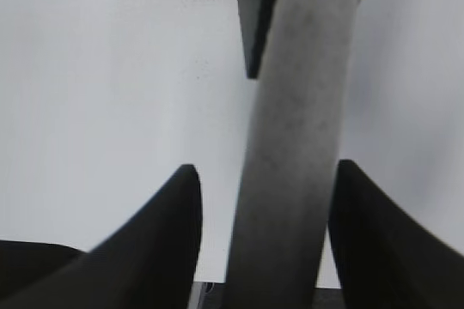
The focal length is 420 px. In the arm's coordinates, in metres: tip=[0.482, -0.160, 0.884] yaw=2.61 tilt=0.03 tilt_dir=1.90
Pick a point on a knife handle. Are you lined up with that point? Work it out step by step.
Knife handle: at (296, 116)
Where the gripper would land: (268, 197)
Error right in the image ≈ 0.004 m
Error up in the image ≈ 0.039 m
Image right, in the arm's axes = (cos(yaw), sin(yaw)) = (cos(2.61), sin(2.61)) = (-0.862, 0.507)
Image up, in the arm's axes = (-sin(yaw), cos(yaw)) = (-0.507, -0.862)
Move = error right * image right + error up * image up = 0.004 * (-0.862, 0.507) + 0.039 * (-0.507, -0.862) = (-0.023, -0.032) m
Target = tip + move = (0.482, -0.160) + (-0.023, -0.032) = (0.459, -0.192) m
Distance to move = sqrt((-0.023)^2 + (-0.032)^2) = 0.039 m
Lined up (within 0.02 m)? 0.039 >= 0.02, so no
